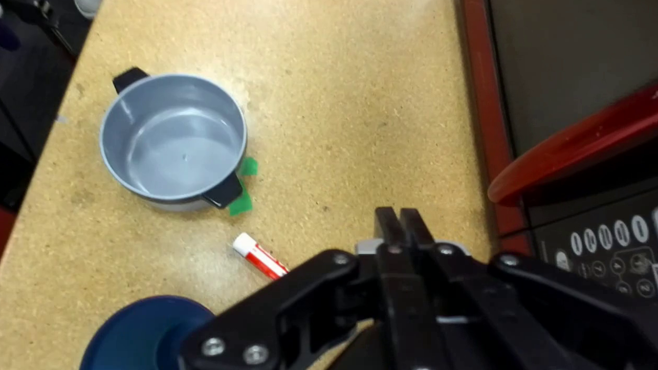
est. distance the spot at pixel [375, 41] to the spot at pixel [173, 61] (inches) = 9.6
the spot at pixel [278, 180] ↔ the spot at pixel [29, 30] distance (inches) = 48.4
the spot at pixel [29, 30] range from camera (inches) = 45.9
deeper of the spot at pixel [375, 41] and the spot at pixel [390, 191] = spot at pixel [375, 41]
